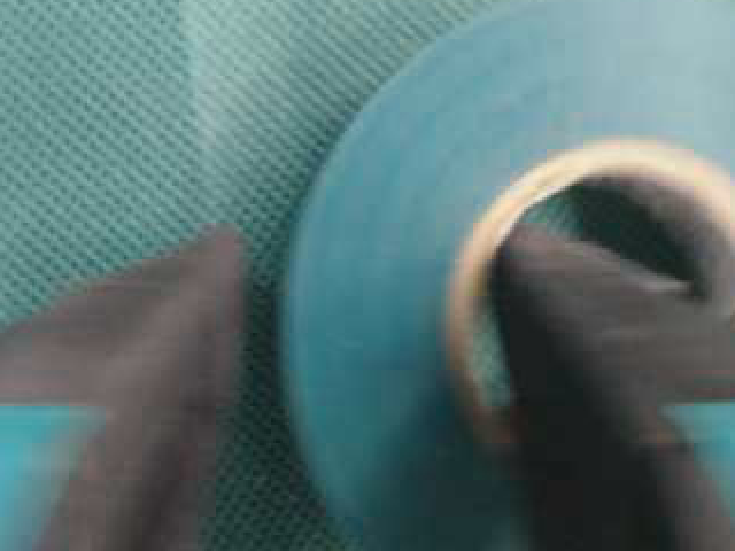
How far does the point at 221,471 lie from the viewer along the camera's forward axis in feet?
0.53

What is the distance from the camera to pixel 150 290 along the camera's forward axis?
0.14 m

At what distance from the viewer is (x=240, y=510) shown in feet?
0.54

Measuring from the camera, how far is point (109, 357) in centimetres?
12.2

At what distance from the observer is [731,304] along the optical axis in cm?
15.7

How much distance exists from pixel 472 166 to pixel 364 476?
33mm

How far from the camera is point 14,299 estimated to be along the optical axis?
0.16 meters

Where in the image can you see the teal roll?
(602, 246)

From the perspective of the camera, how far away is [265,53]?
0.544ft

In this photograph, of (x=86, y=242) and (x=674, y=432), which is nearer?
(x=674, y=432)

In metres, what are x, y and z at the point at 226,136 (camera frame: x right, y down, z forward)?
(-0.016, -0.016, 0.165)

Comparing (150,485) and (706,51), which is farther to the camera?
(706,51)

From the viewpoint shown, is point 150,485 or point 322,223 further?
point 322,223

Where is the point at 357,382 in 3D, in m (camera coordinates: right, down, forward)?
(-0.001, 0.011, 0.146)

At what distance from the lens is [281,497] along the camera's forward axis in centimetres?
16.5

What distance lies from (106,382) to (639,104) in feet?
0.22
